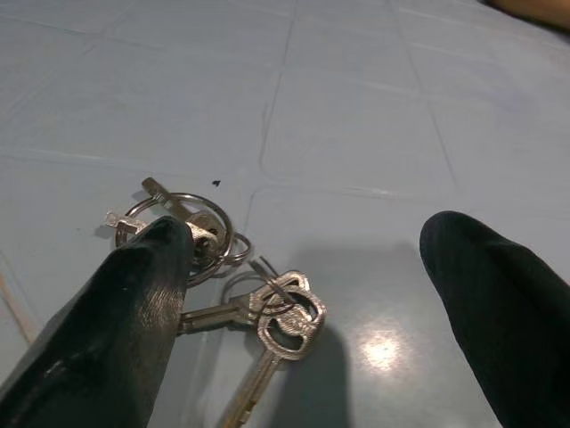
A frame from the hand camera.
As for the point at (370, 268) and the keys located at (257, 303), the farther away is the point at (370, 268).
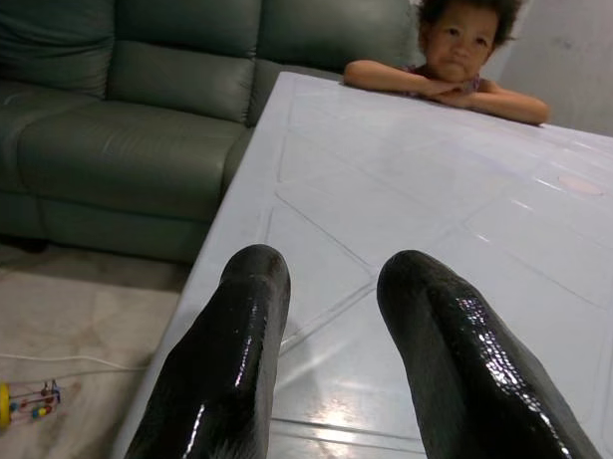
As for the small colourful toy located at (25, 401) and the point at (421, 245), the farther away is the small colourful toy located at (25, 401).
